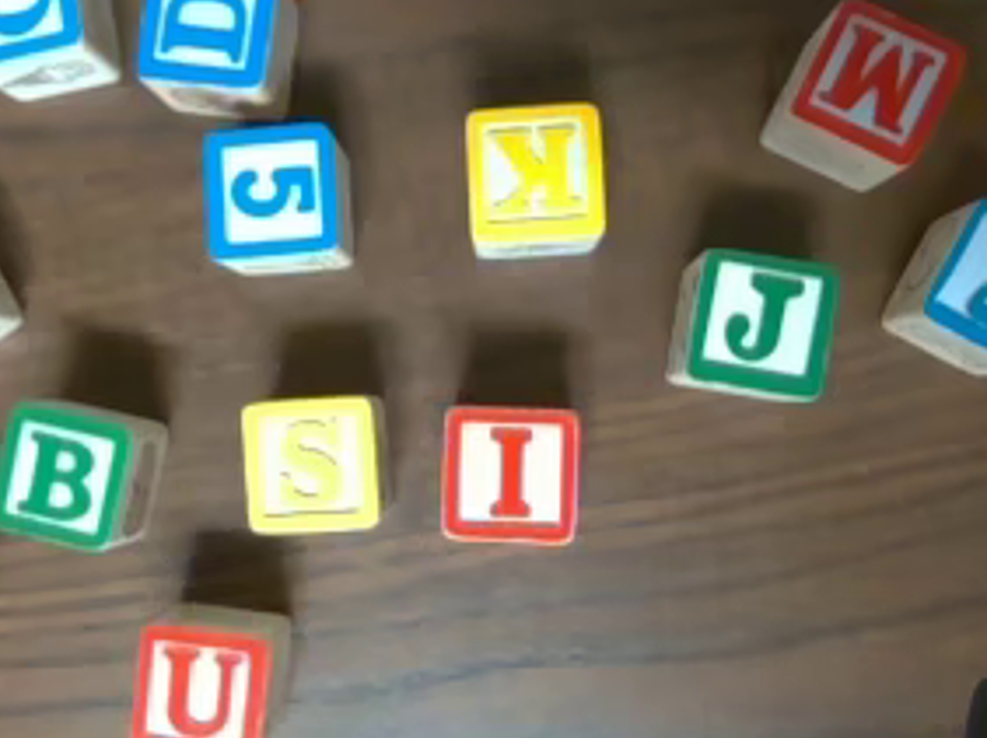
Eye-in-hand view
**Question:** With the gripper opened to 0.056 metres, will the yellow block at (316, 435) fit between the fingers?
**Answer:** yes

